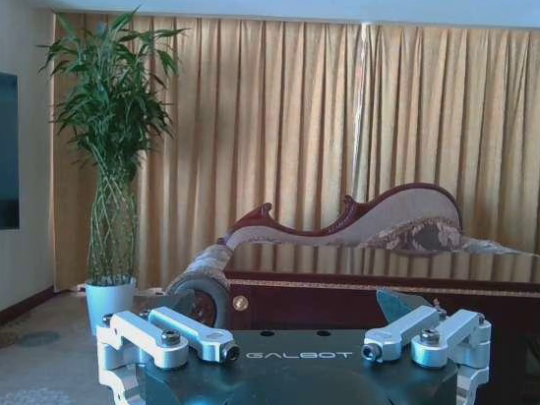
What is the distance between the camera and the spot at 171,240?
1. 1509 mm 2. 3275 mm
2.

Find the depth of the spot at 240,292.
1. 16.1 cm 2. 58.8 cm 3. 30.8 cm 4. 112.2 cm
4.

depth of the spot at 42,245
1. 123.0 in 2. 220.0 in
1.

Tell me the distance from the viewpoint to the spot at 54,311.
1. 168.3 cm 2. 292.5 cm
2.

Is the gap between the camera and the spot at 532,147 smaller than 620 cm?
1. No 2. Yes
2.

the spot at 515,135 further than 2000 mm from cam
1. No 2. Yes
2.

